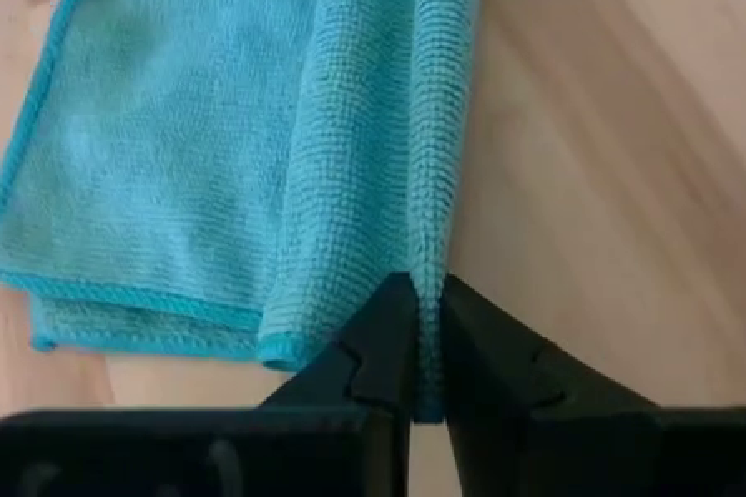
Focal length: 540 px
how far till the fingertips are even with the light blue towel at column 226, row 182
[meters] 0.036
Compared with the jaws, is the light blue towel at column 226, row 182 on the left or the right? left
